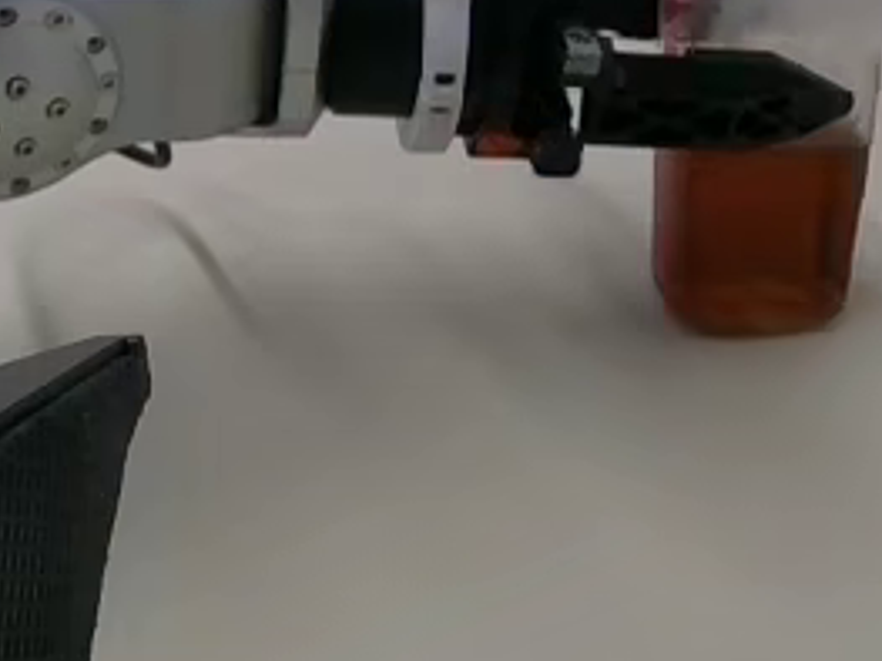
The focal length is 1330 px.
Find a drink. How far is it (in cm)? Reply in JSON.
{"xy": [756, 226], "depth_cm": 37.2}
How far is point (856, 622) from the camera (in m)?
0.298
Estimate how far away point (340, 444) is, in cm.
35.0
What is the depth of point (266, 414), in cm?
36.0
